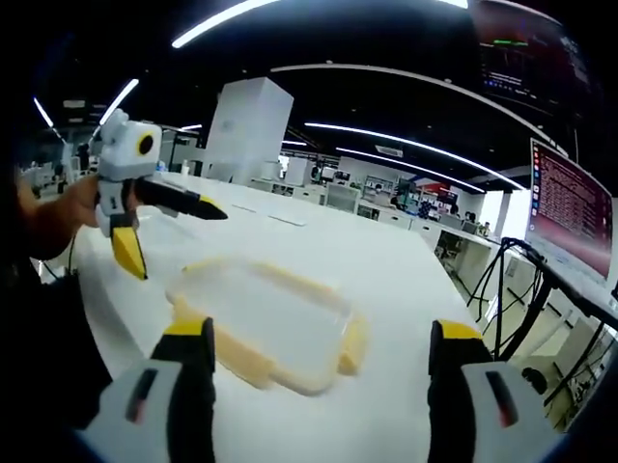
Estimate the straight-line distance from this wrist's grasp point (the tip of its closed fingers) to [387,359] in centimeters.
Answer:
10.0

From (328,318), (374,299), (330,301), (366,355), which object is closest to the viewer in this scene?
(366,355)

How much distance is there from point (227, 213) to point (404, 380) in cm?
59.9

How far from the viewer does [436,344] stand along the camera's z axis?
0.273ft

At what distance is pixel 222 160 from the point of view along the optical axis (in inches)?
123.38

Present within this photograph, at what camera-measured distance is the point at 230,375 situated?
117mm

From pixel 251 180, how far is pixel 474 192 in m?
5.72

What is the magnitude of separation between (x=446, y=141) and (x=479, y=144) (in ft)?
2.69

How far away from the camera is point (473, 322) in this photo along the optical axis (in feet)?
0.81

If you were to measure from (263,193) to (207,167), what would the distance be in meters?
2.89

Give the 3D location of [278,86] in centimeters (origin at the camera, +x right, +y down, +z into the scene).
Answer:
(-75.6, -276.8, 302.5)

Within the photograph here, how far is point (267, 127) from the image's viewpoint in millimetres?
3242

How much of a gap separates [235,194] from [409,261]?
0.86 meters

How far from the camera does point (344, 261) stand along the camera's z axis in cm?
41.2

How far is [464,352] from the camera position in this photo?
0.210 ft

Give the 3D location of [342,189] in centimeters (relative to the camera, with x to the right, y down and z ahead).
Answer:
(29.1, -55.6, 249.2)

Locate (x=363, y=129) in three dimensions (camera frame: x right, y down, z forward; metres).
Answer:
(1.069, -2.506, 4.356)

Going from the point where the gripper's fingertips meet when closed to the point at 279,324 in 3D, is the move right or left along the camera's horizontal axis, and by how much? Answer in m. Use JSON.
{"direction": "left", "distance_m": 0.051}

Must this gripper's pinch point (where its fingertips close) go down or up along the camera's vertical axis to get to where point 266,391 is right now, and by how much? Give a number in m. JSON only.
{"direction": "down", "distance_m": 0.061}

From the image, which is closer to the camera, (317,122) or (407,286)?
(407,286)

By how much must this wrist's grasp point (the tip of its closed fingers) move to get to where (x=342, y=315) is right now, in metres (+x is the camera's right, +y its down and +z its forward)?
(0.016, 0.042, 0.100)

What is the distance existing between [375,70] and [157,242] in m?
3.13

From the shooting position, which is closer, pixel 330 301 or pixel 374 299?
pixel 330 301

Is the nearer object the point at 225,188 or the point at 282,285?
the point at 282,285

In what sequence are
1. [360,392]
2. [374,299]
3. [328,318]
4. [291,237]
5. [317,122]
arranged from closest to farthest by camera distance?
[360,392] → [328,318] → [374,299] → [291,237] → [317,122]

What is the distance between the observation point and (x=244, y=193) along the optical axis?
1.05 meters

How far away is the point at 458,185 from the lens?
4604 mm
